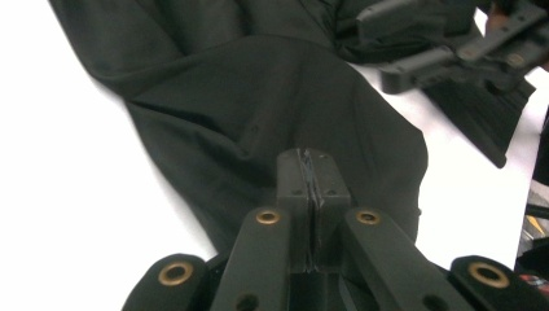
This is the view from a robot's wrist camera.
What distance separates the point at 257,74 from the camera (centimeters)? 17.6
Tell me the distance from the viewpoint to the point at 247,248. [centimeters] 6.1
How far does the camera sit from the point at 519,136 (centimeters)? 29.3
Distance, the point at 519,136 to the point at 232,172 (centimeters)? 32.2
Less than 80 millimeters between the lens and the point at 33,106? no
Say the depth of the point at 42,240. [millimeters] 108
